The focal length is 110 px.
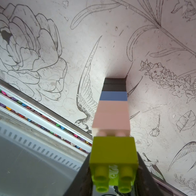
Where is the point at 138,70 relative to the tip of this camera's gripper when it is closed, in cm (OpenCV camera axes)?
(4.6, -8.7, 5.8)

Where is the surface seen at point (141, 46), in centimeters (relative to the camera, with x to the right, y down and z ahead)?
(5.7, -6.3, 13.7)

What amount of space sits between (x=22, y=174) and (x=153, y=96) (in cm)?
42.4

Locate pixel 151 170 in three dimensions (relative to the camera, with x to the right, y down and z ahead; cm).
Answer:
(14.1, 17.7, 27.5)

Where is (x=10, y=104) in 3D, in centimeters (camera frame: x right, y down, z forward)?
(-15.8, 1.2, 23.0)

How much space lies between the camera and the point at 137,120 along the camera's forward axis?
0.200 metres

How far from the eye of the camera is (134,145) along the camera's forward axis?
0.068 meters

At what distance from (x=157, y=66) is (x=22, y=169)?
1.383 feet

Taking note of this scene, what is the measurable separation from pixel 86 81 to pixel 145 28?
106 mm

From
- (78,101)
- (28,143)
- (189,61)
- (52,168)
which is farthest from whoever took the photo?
(52,168)

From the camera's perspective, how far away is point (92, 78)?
173mm

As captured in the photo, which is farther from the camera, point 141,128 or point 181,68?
point 141,128

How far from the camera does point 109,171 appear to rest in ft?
0.215

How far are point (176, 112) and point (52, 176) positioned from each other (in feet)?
1.228

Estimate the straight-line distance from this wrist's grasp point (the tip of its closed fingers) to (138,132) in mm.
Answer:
139

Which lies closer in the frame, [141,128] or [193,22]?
[193,22]

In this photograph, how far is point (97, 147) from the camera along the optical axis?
72 mm

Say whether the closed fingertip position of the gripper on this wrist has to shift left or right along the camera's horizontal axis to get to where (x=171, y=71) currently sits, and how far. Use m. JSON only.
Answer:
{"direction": "right", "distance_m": 0.091}

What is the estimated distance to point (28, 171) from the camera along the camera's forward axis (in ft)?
1.149

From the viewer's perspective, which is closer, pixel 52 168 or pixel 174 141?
pixel 174 141

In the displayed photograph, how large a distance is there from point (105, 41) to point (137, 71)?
59 millimetres

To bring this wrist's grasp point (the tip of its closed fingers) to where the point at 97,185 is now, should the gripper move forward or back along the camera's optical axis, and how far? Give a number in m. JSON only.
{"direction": "back", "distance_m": 0.028}

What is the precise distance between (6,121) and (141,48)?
0.283 m

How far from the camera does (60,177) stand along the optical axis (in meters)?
0.349

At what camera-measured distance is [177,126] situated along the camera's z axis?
192mm

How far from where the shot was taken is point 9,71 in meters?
0.195

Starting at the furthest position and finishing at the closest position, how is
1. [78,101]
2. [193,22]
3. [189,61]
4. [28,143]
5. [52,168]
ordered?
[52,168]
[28,143]
[78,101]
[189,61]
[193,22]
